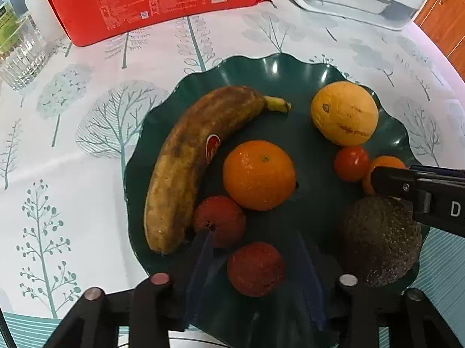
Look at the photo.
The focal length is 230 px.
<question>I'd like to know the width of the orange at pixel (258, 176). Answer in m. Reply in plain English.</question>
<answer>The orange at pixel (258, 176) measures 0.04 metres across.</answer>
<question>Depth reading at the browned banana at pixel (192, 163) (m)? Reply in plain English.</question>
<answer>Along the camera's viewing axis, the browned banana at pixel (192, 163) is 0.14 metres out.</answer>
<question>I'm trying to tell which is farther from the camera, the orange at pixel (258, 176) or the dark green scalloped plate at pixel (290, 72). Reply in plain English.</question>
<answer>Depth comparison of the orange at pixel (258, 176) and the dark green scalloped plate at pixel (290, 72): the farther is the dark green scalloped plate.</answer>
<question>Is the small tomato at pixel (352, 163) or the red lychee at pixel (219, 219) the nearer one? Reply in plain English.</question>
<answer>Comparing the small tomato at pixel (352, 163) and the red lychee at pixel (219, 219), the smaller distance from the camera belongs to the red lychee.</answer>
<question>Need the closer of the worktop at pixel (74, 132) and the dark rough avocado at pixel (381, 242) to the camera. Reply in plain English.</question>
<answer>Looking at the worktop at pixel (74, 132) and the dark rough avocado at pixel (381, 242), the camera sits closer to the dark rough avocado.</answer>
